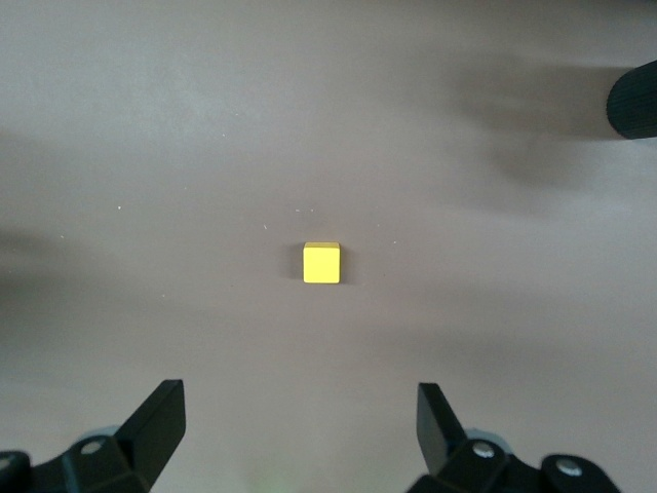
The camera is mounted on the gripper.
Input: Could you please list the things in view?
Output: Yellow cube, two black gripper fingers, dark ridged object, grey surface
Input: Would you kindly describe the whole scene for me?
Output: A small yellow cube sits alone near the middle of a plain grey surface, with soft shadows around it. Two black gripper fingers reach in from the bottom corners, spread apart. A dark, rounded object with a ridged look is partly visible at the upper right edge.
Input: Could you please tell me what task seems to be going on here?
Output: The open gripper seems to be getting ready to pick up the object in front of it.
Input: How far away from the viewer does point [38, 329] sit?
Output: 629 mm
